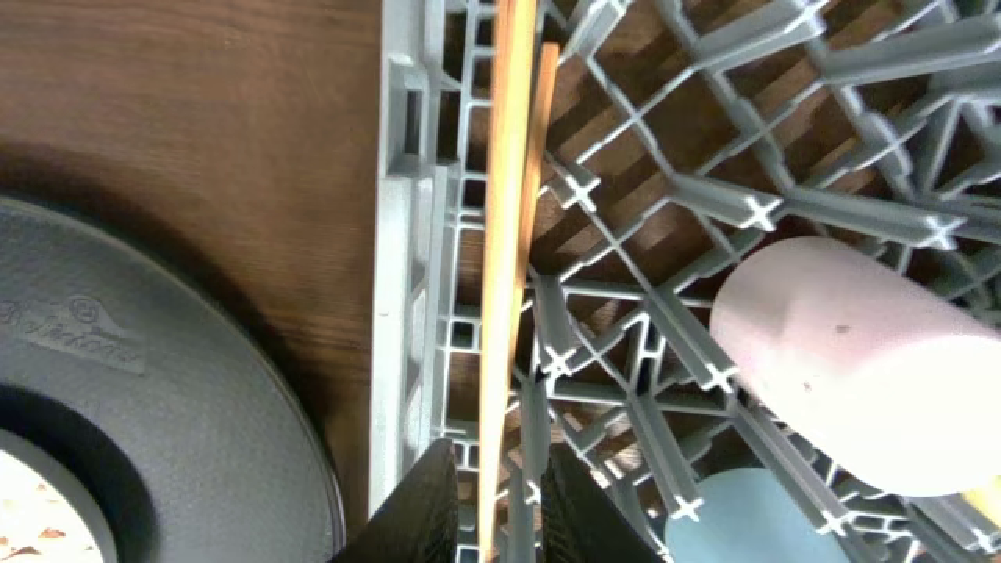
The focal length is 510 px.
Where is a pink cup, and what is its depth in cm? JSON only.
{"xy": [845, 338], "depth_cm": 15.8}
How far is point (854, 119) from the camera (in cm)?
22.0
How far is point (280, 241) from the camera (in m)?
0.26
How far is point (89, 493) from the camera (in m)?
0.30
